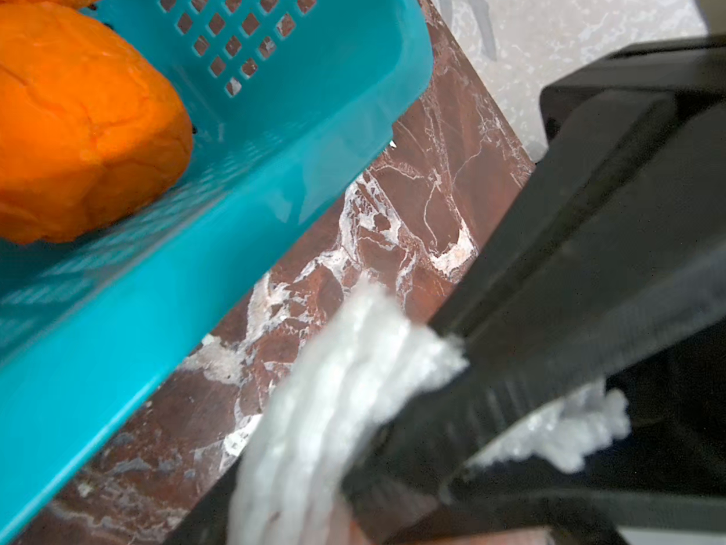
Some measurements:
[request] Robot self-check: advance 64mm in gripper direction; still short of the orange at (53, 131)? Return a boolean.
[reply] false
[request] hmm, the orange at (53, 131)... left of my hand or right?
[reply] left
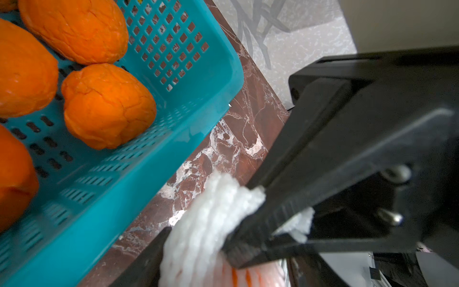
[request] Robot self-check: advance 100mm in gripper direction; still short of the orange at (110, 105)? Return a boolean.
[reply] false
[request] hmm, the orange at (110, 105)... left of my hand or right?
[reply] left
